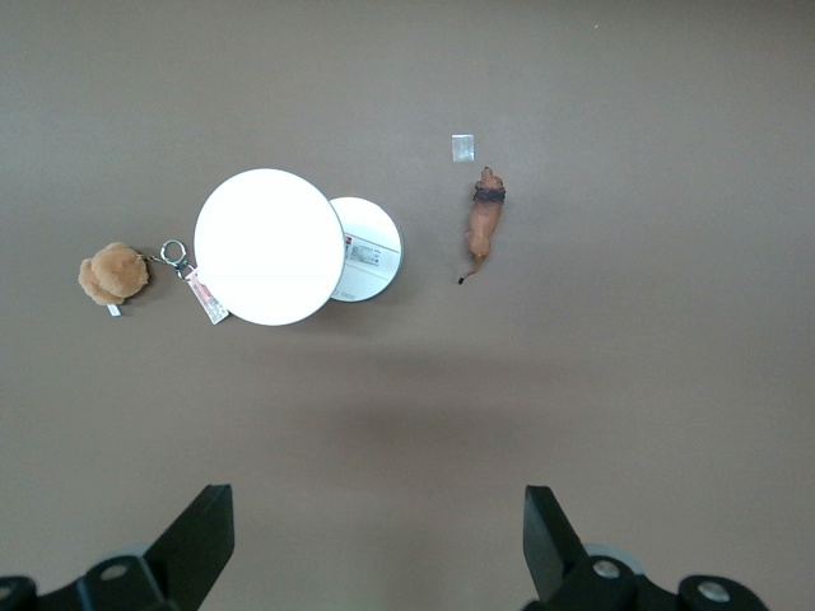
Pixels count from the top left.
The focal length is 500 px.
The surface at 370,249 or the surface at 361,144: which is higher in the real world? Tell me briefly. It's the surface at 370,249.
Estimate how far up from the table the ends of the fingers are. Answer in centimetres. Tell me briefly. The tips are 43.3 cm up.
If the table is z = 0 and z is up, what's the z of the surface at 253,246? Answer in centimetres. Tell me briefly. Its height is 22.3 cm.
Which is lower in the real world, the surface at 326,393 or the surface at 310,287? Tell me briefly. The surface at 326,393 is lower.
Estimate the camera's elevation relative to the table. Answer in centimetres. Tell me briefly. It's 58.7 cm up.
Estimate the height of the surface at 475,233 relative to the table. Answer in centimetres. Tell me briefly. It's 4.3 cm up.
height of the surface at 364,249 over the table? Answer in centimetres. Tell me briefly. It's 2.4 cm up.
